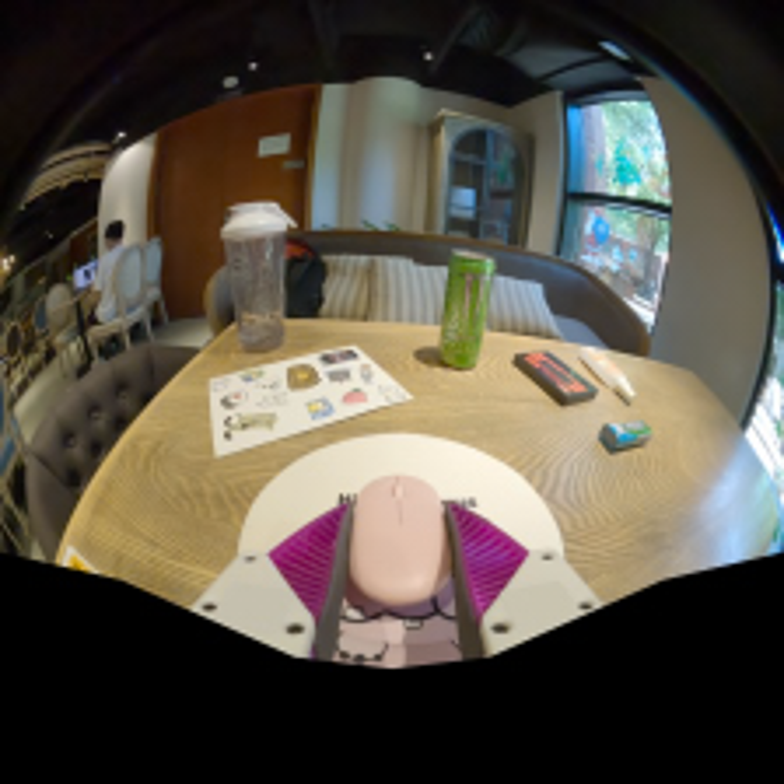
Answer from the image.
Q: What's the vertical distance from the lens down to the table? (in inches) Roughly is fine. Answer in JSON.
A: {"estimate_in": 8}
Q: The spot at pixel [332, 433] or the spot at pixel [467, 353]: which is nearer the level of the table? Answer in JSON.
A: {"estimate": "spot at pixel [332, 433]"}
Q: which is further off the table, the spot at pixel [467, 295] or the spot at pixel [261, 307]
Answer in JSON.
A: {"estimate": "spot at pixel [467, 295]"}
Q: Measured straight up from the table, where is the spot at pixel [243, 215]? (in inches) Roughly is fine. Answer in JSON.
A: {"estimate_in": 8}
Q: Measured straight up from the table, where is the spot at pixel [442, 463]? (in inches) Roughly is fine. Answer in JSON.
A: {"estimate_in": 0}
